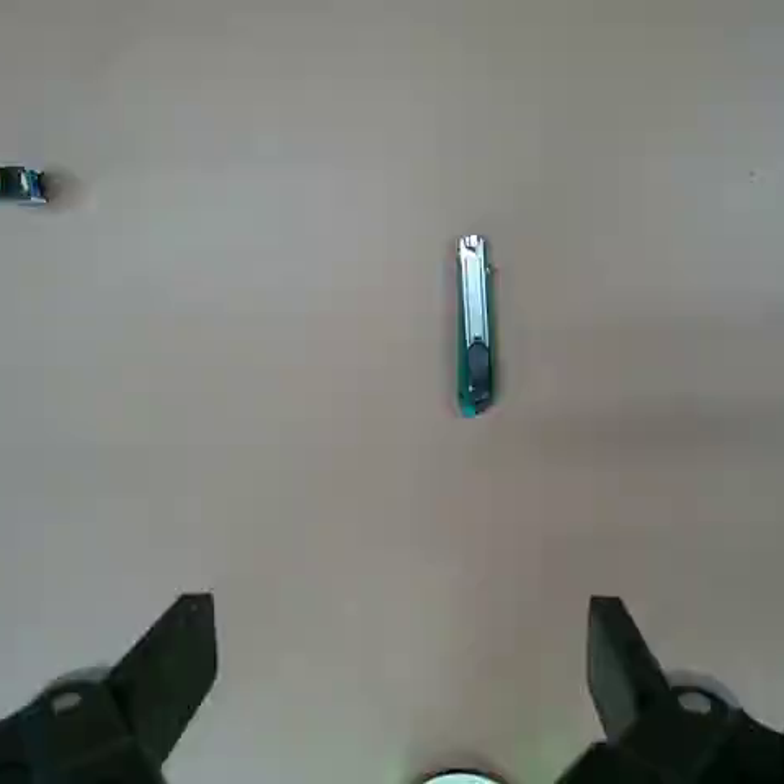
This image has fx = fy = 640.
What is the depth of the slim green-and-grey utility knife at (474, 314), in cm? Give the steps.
True size ≈ 17.0 cm
Edge pixels: (472, 235), (477, 413)
Apparent size = √((477 - 472)² + (413 - 235)²) = 178 px
Distance from the camera = focal length · true size / apparent size = 640 · 17.0 / 178 = 61.1 cm
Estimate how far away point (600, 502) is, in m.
0.65
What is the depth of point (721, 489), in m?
0.64
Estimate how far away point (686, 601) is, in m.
0.67
